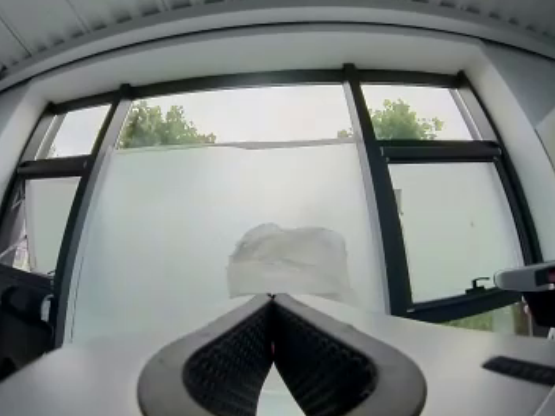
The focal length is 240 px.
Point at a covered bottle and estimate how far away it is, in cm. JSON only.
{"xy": [289, 257], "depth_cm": 44.7}
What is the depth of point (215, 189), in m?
1.27
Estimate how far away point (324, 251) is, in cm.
47.0
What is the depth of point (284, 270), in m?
0.44
